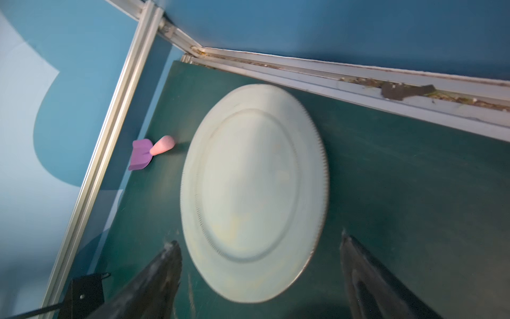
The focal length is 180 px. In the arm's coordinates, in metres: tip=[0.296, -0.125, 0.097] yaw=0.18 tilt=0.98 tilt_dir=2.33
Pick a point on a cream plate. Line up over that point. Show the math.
Cream plate: pixel (255, 183)
Where the gripper would land: (311, 232)
Error right in the image ≈ -0.066 m
Error up in the image ≈ 0.045 m
Image right, in the arm's axes = (cos(yaw), sin(yaw)) = (cos(0.18), sin(0.18)) = (0.984, 0.179)
Image up, in the arm's axes = (-sin(yaw), cos(yaw)) = (-0.179, 0.984)
Move = error right × image right + error up × image up = -0.066 × (0.984, 0.179) + 0.045 × (-0.179, 0.984) = (-0.073, 0.032) m
New position = tip + move = (0.296, -0.125) + (-0.073, 0.032) = (0.223, -0.093) m
Length of the move = √((-0.073)² + 0.032²) = 0.080 m
Already lined up (within 0.02 m)? 0.080 ≥ 0.02, so no
